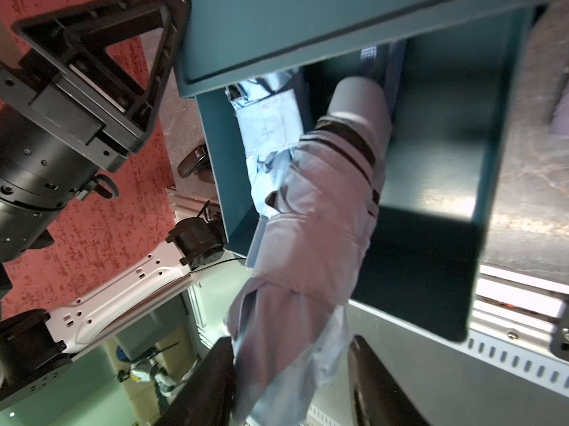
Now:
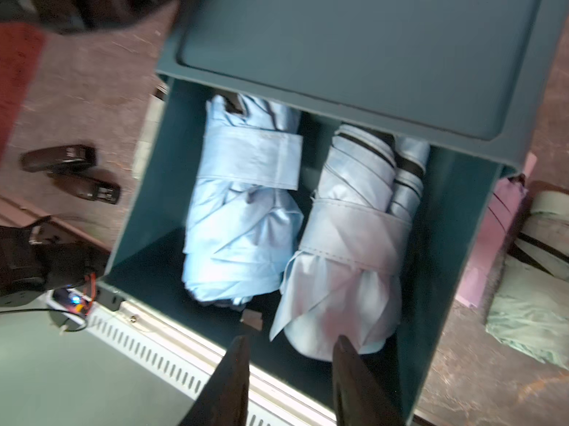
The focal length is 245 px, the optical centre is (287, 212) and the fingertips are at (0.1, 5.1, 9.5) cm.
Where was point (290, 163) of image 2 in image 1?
[290, 121]
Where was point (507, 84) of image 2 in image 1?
out of view
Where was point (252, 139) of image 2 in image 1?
[256, 113]
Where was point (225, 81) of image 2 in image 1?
[218, 80]
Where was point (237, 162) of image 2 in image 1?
[255, 138]
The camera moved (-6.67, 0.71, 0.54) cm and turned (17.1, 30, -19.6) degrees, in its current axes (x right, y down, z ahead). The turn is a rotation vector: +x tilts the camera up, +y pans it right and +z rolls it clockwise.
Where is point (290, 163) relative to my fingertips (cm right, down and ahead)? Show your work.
Same point in image 1: (290, 121)
Lens distortion: small
Corrected for the turn = (290, 121) rotated by (-17.1, -30, 19.6) degrees = (177, 176)
Shift in x = 177 - 290 = -113 px
Pixels from centre = 177 - 287 = -110 px
Depth = (focal length × move right - pixels from centre × move ahead) / shift = (245 × (-6.67) - (-110) × 0.54) / (-113) = (-1634.15 - (-59.4)) / (-113) = -1574.75 / (-113) = 13.9 cm
Right of the camera ≈ 0.2 cm
Down from the camera ≈ -2.6 cm
From the fingertips = (right, down, depth) - fingertips = (0.2, -2.6, 13.9) - (0.1, 5.1, 9.5) = (0.1, -7.7, 4.4) cm
Would the fingertips close on that exact spot? no
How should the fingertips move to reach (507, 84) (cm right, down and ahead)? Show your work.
Same point in image 1: out of view, so can't triangulate
Depth by eye ≈ 10.4 cm
Right of the camera ≈ 9.4 cm
Down from the camera ≈ -5.1 cm
From the fingertips = (right, down, depth) - fingertips = (9.4, -5.1, 10.4) - (0.1, 5.1, 9.5) = (9.3, -10.2, 0.9) cm
Would the fingertips close on that exact spot? no
